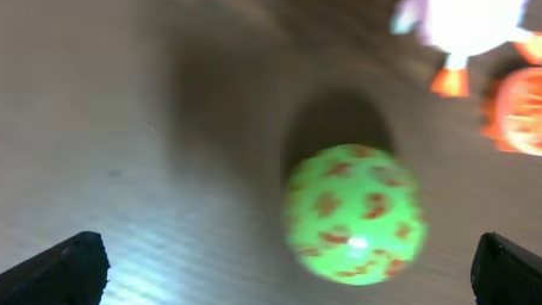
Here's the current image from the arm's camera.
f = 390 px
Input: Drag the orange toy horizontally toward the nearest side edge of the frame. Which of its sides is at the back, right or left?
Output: left
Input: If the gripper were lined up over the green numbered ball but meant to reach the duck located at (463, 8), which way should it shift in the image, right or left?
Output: right
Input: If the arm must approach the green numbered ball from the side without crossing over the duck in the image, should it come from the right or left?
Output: left
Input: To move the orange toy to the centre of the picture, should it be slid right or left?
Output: left
